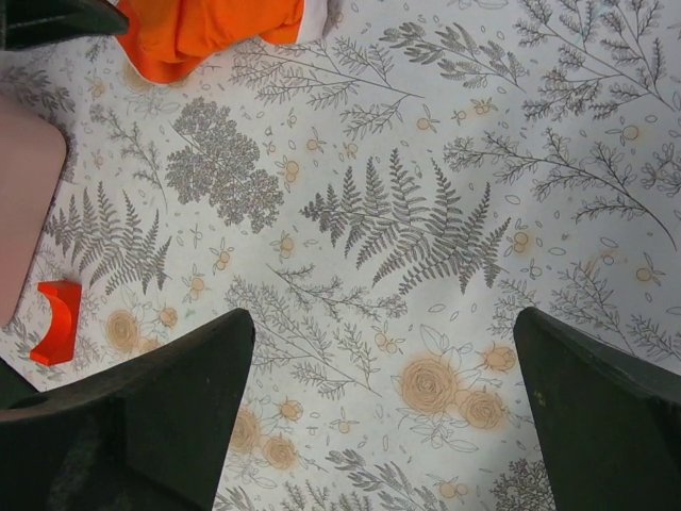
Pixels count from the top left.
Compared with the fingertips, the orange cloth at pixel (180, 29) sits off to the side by 15.9 centimeters left.
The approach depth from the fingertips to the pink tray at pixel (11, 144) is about 23.7 centimeters.
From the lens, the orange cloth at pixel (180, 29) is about 35.3 centimeters away.
